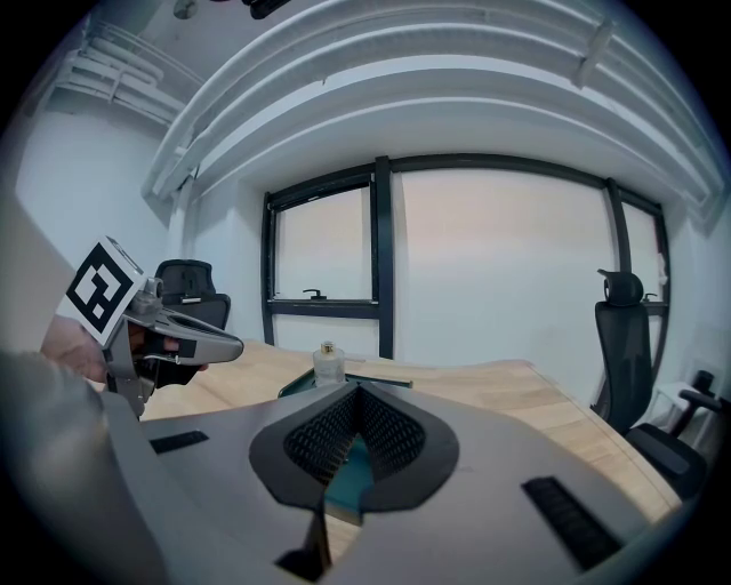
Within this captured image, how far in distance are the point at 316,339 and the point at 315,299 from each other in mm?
259

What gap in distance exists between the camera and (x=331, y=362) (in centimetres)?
32.2

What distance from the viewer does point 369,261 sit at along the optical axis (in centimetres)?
96.1

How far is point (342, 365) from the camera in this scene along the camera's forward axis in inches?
13.33

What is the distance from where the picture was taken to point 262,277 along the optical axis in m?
1.111

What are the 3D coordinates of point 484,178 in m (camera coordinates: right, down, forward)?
(0.681, -0.652, 0.743)

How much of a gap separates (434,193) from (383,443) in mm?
1071

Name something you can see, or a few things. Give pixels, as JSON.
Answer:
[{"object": "box", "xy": [368, 381]}]

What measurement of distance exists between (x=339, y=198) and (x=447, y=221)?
646 millimetres

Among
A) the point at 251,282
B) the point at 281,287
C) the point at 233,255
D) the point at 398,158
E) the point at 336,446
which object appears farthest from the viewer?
the point at 281,287

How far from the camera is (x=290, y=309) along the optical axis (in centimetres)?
109.4

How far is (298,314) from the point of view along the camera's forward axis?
1.082 metres

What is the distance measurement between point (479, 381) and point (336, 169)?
1268 mm

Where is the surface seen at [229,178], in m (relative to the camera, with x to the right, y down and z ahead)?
(-0.963, -0.832, 0.910)

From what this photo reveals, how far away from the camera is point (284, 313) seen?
3.668 feet

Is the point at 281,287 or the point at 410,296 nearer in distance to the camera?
the point at 410,296

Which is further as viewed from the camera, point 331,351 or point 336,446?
point 331,351

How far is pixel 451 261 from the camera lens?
837 mm
